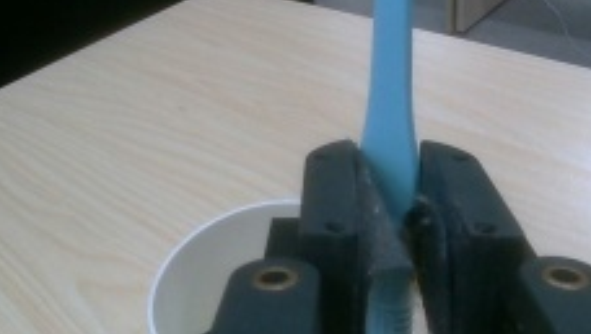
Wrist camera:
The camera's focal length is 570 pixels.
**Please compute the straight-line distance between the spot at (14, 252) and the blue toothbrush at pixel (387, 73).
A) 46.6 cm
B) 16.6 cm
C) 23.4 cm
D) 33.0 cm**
D

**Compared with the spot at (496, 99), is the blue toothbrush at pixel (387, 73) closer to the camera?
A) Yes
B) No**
A

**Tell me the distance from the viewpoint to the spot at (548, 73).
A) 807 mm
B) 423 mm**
B

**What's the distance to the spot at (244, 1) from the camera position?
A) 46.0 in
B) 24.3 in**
B

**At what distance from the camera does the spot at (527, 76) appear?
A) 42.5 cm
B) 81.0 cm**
A

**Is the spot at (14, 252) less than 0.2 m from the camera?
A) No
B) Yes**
A

